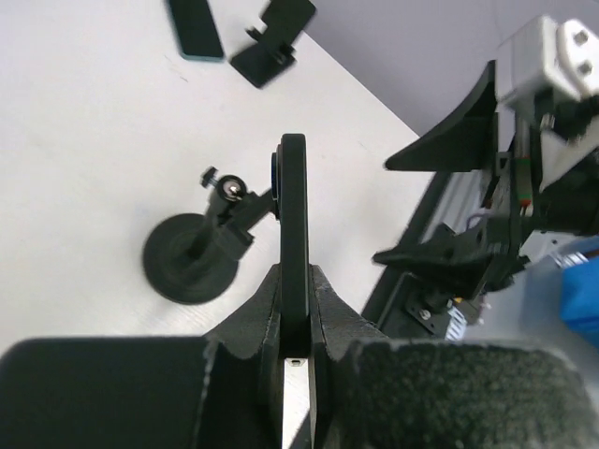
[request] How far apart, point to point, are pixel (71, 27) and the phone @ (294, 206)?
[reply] 55.8 cm
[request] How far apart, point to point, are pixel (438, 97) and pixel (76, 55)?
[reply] 61.1 cm
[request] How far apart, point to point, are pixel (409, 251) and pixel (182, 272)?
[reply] 25.8 cm
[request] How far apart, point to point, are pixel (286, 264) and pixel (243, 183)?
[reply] 21.2 cm
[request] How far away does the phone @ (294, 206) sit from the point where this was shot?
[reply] 10.6 cm
